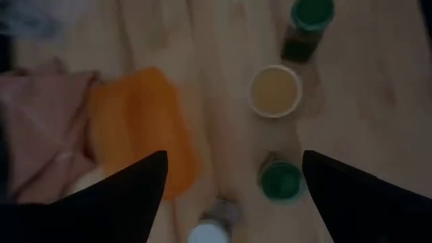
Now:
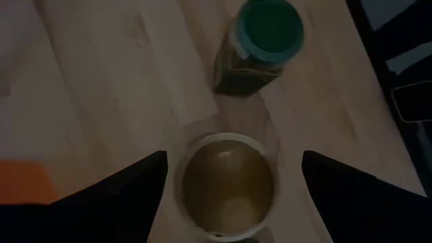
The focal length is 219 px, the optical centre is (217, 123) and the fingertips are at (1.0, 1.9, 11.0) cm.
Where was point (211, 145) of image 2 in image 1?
[267, 68]
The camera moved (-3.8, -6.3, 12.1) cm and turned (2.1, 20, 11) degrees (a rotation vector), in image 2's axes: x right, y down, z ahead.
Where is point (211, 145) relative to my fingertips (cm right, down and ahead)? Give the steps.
In image 1: (267, 68)
Lens distortion: small
With the camera's turn undone = (267, 68) rotated by (-2.1, -20, -11) degrees = (179, 76)
Disparity in y = 76 - 145 = -69 px
Pixels from centre = 76 - 123 = -47 px
Depth = (focal length * move down - pixels from centre * move ahead) / disparity = (219 * (-6.3) - (-47) * 12.1) / (-69) = (-1379.7 - (-568.7)) / (-69) = -811 / (-69) = 11.8 cm
Right of the camera = (x - centre x) * depth / focal length = (211 - 217) * 11.8 / 219 = -0.3 cm
Down from the camera = (y - centre y) * depth / focal length = (145 - 123) * 11.8 / 219 = 1.2 cm
From the fingertips = (right, down, depth) - fingertips = (-0.3, 1.2, 11.8) - (1.0, 1.9, 11.0) = (-1.3, -0.7, 0.8) cm
Would the fingertips close on that exact spot? maybe
